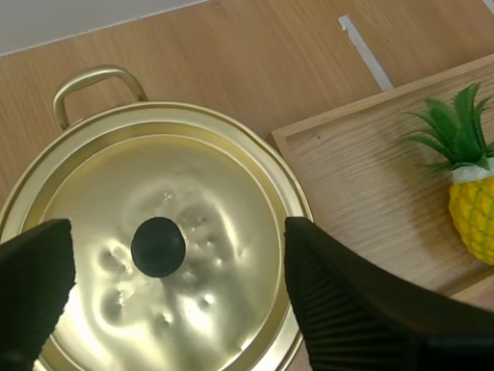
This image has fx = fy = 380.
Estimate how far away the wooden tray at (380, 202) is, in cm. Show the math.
Real span ≈ 15.6 cm
Edges: (394, 89), (463, 288)
Span in the image = √((463 - 394)² + (288 - 89)²) = 211 px
Distance from the camera = focal length × real span / span in the image = 380 × 15.6 / 211 = 28.1 cm
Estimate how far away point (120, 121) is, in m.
0.216
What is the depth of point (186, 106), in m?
0.223
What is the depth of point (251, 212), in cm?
20.8
